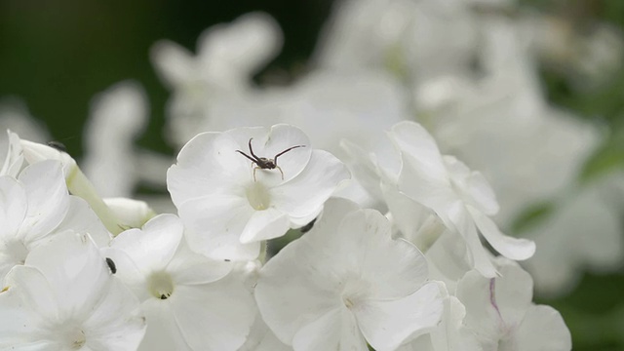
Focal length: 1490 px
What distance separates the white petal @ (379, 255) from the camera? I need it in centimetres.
21.2 cm
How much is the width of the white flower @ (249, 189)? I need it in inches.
1.0 in
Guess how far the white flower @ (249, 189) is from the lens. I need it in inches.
8.6 in
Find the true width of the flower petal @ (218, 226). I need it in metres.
0.013 m
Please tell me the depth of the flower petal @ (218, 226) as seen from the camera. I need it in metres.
0.211 m
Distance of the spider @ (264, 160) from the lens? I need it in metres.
0.218 m
